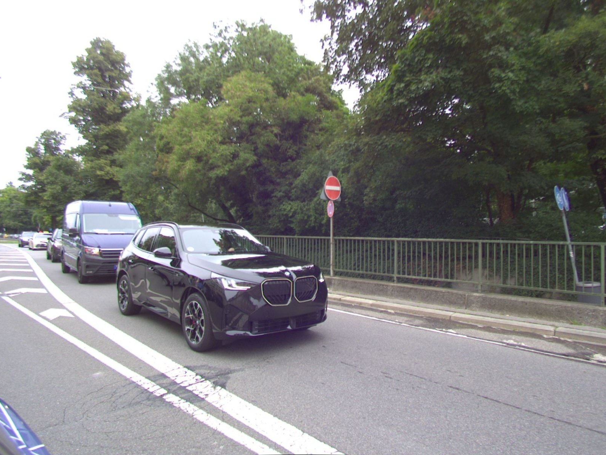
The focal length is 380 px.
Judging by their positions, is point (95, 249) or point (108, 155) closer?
point (95, 249)

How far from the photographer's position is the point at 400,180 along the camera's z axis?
603 inches

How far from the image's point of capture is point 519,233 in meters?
12.2

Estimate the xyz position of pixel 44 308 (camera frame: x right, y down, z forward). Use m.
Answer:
(-5.06, 1.54, 7.43)

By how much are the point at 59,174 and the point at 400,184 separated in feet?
125

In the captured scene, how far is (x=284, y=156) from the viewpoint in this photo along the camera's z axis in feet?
66.3

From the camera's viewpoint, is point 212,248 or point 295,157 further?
point 295,157

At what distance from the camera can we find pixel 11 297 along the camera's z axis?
884cm

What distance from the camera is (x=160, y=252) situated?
213 inches

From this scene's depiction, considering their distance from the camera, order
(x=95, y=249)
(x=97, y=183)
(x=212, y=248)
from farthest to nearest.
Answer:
1. (x=97, y=183)
2. (x=95, y=249)
3. (x=212, y=248)

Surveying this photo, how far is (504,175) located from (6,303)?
12.6 meters

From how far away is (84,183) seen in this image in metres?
39.6

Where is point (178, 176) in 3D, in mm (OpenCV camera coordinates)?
(-5586, -2240, 17082)

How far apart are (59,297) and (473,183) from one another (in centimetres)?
1297

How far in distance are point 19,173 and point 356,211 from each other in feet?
188

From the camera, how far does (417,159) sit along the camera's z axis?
13.8 metres

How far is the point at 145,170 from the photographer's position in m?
25.1

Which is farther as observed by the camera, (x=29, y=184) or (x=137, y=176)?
(x=29, y=184)

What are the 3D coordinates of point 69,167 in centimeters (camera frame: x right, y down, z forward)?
(-2471, -613, 4014)

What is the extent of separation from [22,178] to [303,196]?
5334 cm

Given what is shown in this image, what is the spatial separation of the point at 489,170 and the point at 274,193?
11.1 metres

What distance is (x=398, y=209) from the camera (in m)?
15.4

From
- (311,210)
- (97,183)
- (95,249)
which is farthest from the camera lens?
(97,183)
